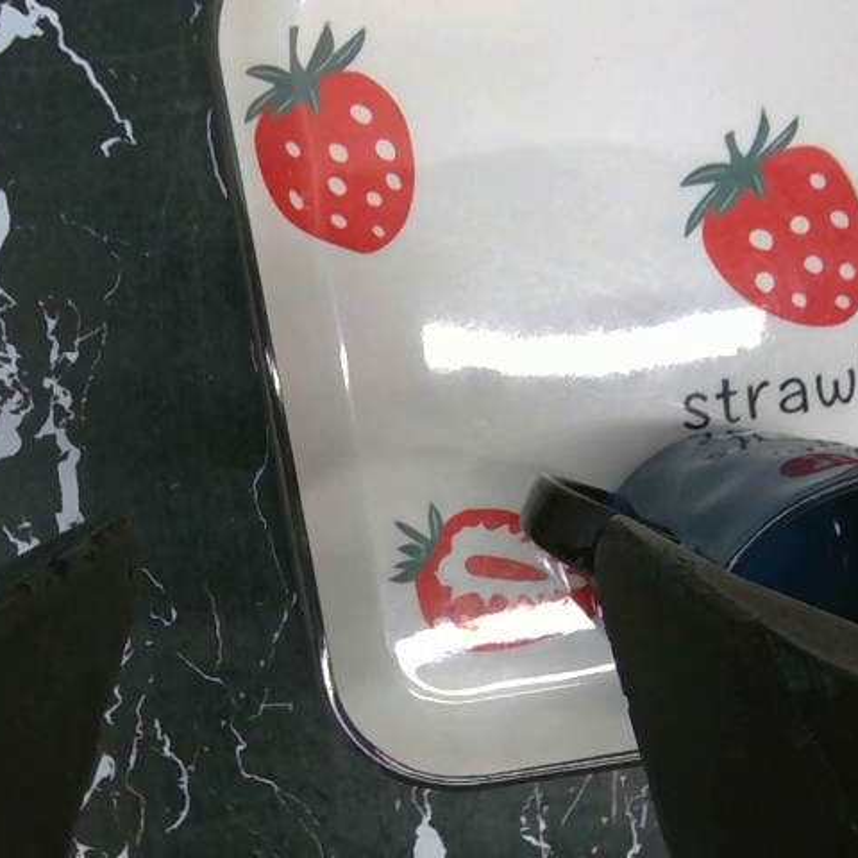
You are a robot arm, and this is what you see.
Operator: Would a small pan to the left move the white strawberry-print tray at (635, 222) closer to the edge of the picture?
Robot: yes
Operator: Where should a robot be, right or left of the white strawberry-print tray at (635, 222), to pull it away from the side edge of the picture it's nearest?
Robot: left
